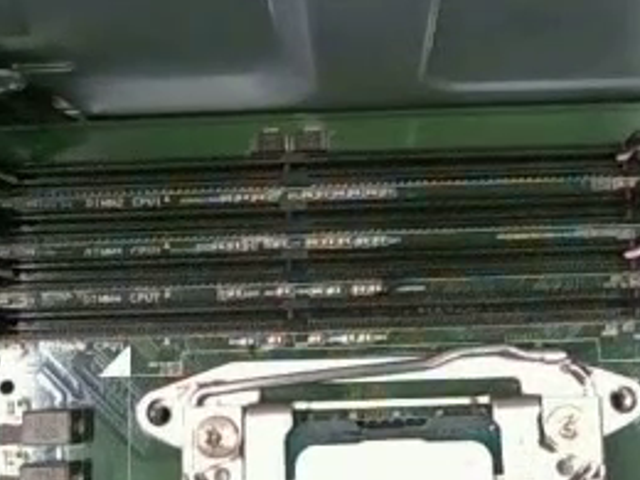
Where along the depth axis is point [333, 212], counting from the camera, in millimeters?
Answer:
207 mm.
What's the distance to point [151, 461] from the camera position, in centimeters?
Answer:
20.2 cm.
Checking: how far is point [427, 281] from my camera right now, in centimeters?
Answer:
20.4 cm.
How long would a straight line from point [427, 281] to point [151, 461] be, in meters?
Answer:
0.068 m.
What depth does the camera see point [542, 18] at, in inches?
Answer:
6.7 in.
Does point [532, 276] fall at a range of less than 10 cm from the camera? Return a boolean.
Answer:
False
